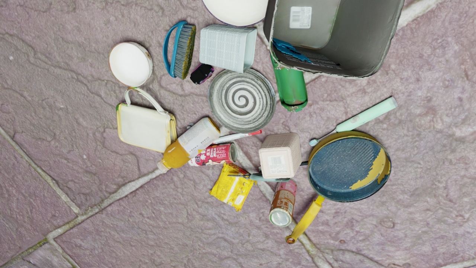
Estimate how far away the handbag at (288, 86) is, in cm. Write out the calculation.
Edge pixels: (270, 54), (300, 110)
Physical size: about 14.1 cm
Apparent size = sqrt((300 - 270)^2 + (110 - 54)^2) = 64 px
Focal length: about 340 px
Distance from the camera = focal length * physical size / apparent size = 340 * 14.1 / 64 = 74.9 cm
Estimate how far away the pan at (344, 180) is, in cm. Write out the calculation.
Edge pixels: (286, 237), (390, 173)
Physical size: about 31.0 cm
Apparent size = sqrt((390 - 286)^2 + (237 - 173)^2) = 122 px
Distance from the camera = focal length * physical size / apparent size = 340 * 31.0 / 122 = 86.4 cm
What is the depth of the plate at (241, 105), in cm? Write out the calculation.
Edge pixels: (207, 99), (275, 99)
Physical size: about 17.3 cm
Apparent size = 275 - 207 = 68 px
Distance from the camera = focal length * physical size / apparent size = 340 * 17.3 / 68 = 86.5 cm
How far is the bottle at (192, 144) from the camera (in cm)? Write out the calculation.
Edge pixels: (159, 169), (215, 123)
Physical size: about 19.2 cm
Apparent size = sqrt((215 - 159)^2 + (169 - 123)^2) = 72 px
Distance from the camera = focal length * physical size / apparent size = 340 * 19.2 / 72 = 90.7 cm
